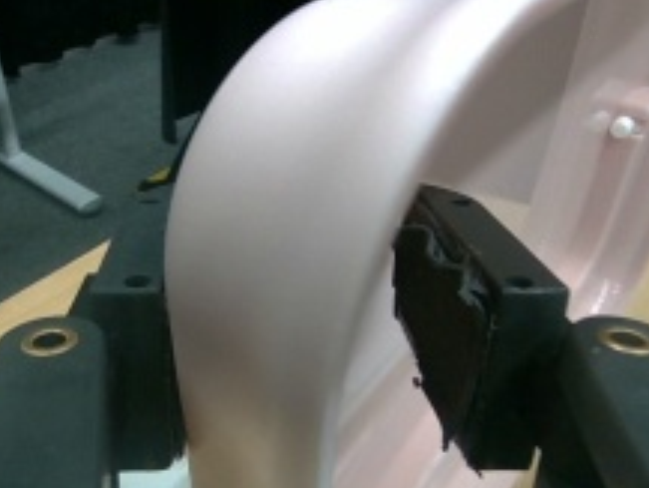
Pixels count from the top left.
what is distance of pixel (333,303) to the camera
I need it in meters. 0.070 m.
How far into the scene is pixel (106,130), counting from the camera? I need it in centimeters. 198.2 cm.
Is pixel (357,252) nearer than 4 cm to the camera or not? Nope.
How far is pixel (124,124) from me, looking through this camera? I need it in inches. 79.8 in.
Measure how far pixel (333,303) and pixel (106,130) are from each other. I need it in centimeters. 206.4 cm.
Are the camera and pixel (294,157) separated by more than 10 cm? Nope.
